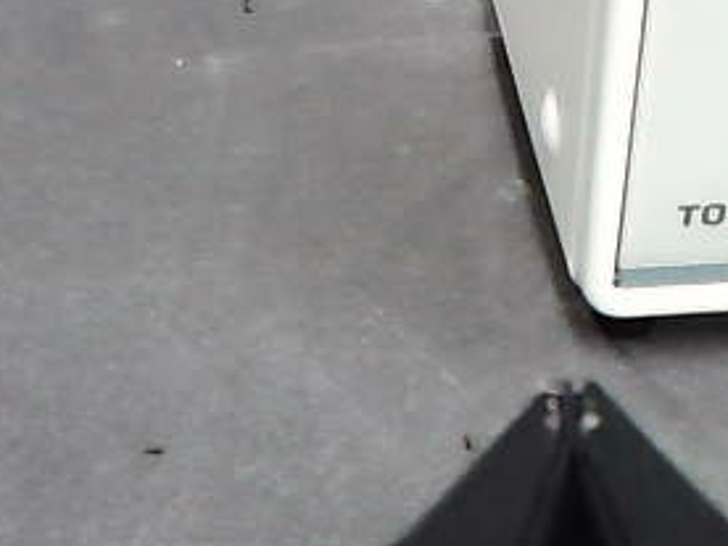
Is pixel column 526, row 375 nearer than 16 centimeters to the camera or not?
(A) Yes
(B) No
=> (B)
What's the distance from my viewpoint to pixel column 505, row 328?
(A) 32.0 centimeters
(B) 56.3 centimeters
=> (A)
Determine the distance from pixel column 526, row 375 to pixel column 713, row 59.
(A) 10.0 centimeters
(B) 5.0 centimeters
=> (A)
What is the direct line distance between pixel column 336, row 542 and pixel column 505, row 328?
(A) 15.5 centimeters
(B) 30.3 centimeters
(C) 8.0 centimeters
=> (C)
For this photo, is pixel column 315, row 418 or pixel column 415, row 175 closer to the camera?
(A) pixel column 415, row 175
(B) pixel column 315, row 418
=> (B)
